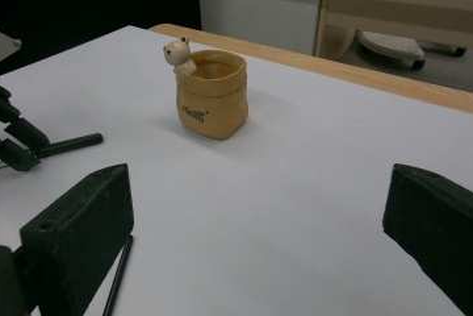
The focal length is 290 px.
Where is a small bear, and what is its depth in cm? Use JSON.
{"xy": [175, 49], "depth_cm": 28.3}
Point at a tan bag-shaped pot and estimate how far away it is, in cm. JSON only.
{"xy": [212, 103], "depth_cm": 29.5}
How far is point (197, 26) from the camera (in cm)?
160.2
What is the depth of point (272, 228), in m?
0.241
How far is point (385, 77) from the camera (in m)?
0.455
